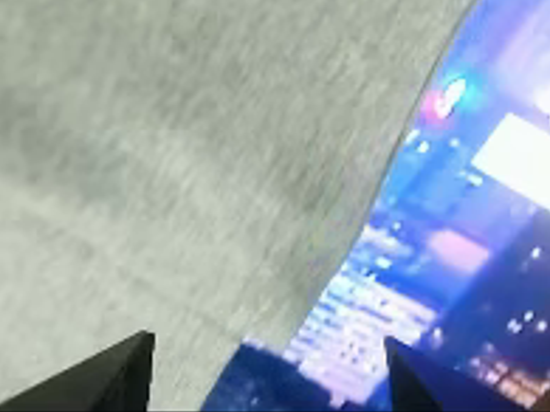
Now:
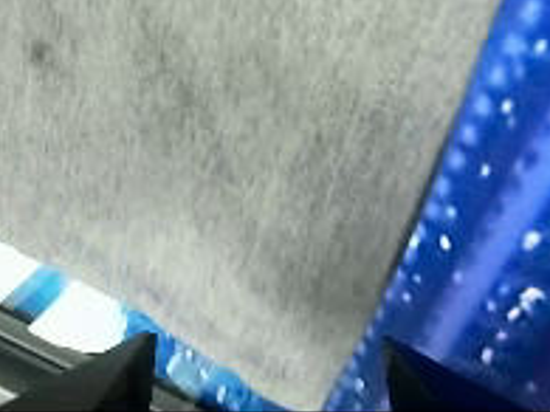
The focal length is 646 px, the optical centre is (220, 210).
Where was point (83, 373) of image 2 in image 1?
on the gripper
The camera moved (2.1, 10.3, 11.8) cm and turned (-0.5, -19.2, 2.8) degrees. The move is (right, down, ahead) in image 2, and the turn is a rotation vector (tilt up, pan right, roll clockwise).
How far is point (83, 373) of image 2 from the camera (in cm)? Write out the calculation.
In image 1: it moves with the camera, so can't triangulate
Depth by eye ≈ 13.1 cm
